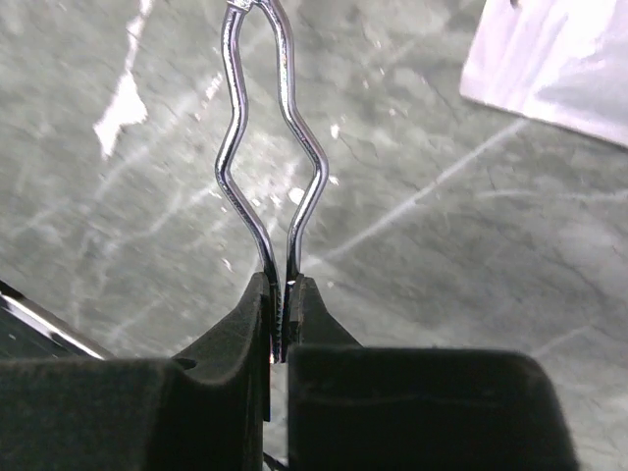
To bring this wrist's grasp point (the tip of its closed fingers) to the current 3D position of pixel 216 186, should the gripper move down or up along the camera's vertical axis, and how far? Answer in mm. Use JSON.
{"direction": "up", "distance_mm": 38}

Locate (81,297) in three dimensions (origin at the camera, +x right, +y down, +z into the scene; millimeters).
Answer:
(-120, 32, 217)

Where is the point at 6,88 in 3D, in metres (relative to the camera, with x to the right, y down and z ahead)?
(-0.135, -0.065, 0.182)

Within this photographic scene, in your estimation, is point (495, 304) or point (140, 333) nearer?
point (495, 304)

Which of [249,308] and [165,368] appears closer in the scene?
[165,368]

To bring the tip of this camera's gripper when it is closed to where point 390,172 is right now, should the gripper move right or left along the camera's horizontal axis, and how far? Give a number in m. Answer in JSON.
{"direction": "right", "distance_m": 0.036}

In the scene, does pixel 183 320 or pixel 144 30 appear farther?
pixel 183 320

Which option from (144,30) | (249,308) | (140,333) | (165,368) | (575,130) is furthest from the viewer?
(140,333)

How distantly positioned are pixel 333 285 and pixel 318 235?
2.2 centimetres

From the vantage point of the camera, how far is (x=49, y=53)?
0.560 ft

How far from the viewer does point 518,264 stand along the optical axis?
5.99 inches

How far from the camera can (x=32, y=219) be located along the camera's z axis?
0.206 m

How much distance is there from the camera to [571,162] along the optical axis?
0.136m

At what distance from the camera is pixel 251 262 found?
0.181m

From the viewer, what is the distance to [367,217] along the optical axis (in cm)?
16.0

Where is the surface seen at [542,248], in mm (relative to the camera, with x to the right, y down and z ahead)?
(79, 5, 148)

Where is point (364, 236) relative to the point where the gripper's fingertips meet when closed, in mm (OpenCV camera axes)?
(28, -17, 14)

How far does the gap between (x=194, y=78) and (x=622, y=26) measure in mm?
137

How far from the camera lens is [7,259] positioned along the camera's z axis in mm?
222

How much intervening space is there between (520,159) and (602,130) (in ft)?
0.077

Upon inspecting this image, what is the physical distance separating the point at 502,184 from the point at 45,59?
18.5 cm

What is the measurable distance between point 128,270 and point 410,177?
0.138 meters

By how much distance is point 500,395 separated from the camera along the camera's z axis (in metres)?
0.033

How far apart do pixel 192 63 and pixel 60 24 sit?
5.9cm

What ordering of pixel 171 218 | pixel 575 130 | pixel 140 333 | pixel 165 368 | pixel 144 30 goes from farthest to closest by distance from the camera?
1. pixel 140 333
2. pixel 171 218
3. pixel 144 30
4. pixel 575 130
5. pixel 165 368

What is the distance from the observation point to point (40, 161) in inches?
7.55

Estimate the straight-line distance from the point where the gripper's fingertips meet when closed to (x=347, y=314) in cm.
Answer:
3.9
